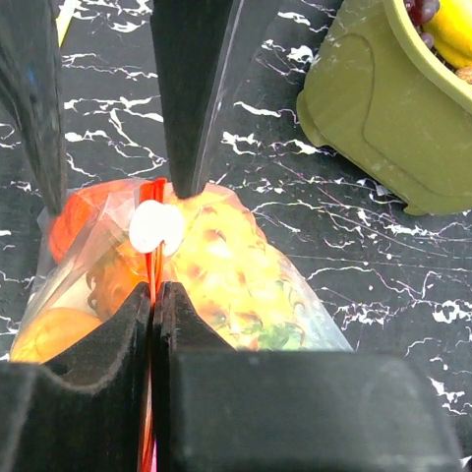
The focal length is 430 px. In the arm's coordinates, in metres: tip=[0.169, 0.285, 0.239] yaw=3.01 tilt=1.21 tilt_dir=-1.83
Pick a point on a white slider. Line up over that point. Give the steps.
White slider: pixel (156, 221)
Where the gripper would land: (76, 340)
Offset right in the image ~ -0.010 m, ignoring height (the point only appears right of the landing spot because of the viewpoint)
Offset up in the image ~ 0.013 m
Image right, in the arm's axes = (cos(yaw), sin(yaw)) = (cos(3.01), sin(3.01)) = (-0.991, 0.131)
Image up, in the arm's axes = (-sin(yaw), cos(yaw)) = (-0.131, -0.991)
Move = offset right * image right + offset up * image up = -0.010 * (-0.991, 0.131) + 0.013 * (-0.131, -0.991) = (0.008, -0.014) m
Goal = tip + move = (0.169, 0.285) + (0.008, -0.014) = (0.177, 0.271) m
Length of the move = sqrt(0.008**2 + (-0.014)**2) = 0.016 m
Lined up before the move (within 0.02 m)? 0.016 < 0.02, so yes
